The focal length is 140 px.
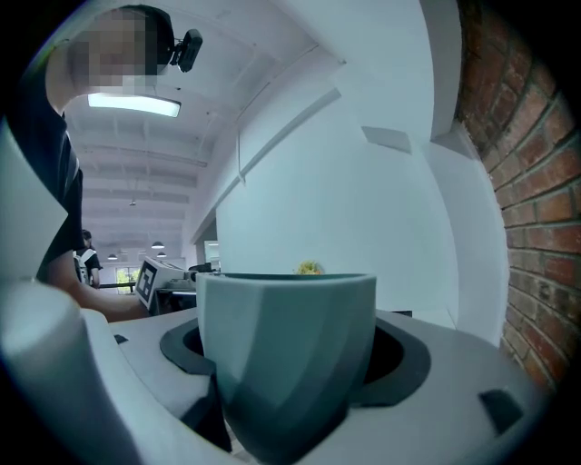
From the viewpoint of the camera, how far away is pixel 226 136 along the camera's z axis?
182.4 cm

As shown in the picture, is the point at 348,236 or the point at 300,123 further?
the point at 300,123

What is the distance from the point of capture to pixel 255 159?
125.4 centimetres

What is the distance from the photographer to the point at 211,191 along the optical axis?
2.155 meters

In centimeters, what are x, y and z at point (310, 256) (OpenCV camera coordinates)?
(12.1, 14.1, 84.4)

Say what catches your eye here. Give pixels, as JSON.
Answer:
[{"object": "ceiling light", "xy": [136, 104]}]

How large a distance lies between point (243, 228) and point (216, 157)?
67.48 inches

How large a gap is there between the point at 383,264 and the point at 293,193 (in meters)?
0.708

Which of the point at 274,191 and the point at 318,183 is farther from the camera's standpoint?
the point at 274,191

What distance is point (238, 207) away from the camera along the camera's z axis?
1526 millimetres

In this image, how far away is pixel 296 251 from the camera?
0.924 meters

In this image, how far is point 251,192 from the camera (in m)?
1.329

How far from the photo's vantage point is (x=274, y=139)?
1045mm

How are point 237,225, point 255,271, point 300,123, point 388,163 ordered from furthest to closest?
point 237,225 → point 255,271 → point 300,123 → point 388,163

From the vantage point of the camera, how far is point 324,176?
2.553 ft

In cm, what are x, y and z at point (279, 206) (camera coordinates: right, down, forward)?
(-9.6, -21.3, 104.5)

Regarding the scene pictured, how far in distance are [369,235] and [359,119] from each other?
55.3 cm

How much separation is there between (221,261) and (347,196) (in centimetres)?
195.6
